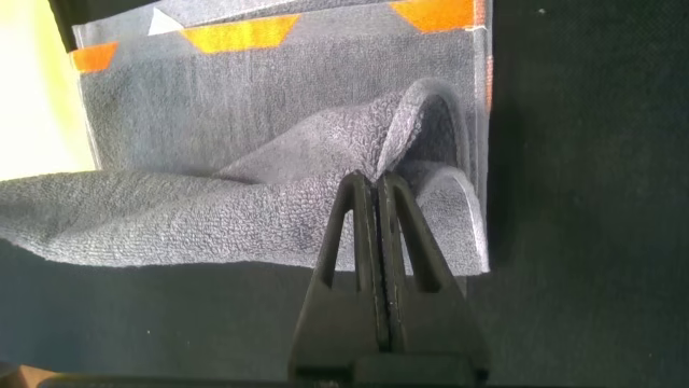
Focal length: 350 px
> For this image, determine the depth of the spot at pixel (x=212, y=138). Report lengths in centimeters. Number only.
27.4
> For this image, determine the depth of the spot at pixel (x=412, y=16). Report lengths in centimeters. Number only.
20.6
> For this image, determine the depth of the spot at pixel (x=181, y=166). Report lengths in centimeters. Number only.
29.2
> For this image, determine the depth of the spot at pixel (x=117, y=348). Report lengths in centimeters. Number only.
40.6
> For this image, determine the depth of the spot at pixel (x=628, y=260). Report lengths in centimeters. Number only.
20.9
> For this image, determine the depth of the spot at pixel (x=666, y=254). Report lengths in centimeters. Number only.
20.2
